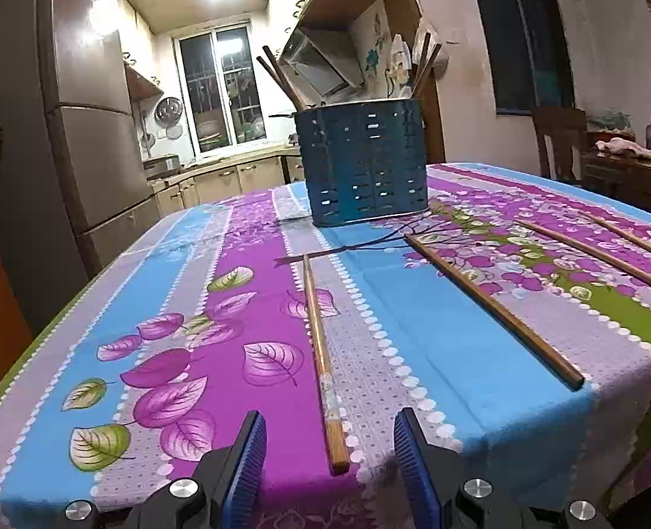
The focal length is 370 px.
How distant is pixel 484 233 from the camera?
34.1 centimetres

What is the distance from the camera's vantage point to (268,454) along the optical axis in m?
0.13

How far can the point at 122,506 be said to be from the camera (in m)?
0.11

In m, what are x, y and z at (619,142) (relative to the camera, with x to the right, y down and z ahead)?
(1.110, -0.528, 1.022)

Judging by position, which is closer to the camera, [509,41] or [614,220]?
[614,220]

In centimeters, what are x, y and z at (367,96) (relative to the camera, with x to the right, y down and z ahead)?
(28.1, -115.7, 231.3)

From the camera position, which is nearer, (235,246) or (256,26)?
(235,246)

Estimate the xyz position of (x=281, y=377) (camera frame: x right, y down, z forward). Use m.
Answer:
(-0.023, 0.057, 0.179)

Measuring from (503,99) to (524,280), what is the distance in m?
1.91

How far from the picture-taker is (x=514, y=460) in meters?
0.12

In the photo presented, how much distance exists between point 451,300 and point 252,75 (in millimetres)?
3846

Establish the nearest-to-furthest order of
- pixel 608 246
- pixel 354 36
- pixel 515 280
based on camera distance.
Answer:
pixel 515 280, pixel 608 246, pixel 354 36

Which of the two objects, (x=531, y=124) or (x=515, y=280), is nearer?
(x=515, y=280)

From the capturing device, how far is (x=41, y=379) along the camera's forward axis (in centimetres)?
21.2

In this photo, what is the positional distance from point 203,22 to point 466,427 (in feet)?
13.24

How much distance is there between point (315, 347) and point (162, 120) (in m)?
3.67

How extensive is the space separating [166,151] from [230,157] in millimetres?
685

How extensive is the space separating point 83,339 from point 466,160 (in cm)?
179.8

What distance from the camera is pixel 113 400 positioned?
0.583ft

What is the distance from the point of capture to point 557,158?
5.801ft

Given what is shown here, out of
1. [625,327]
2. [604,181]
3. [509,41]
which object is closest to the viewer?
[625,327]

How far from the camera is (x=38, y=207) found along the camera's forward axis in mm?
750

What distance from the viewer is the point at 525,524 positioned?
0.05 metres
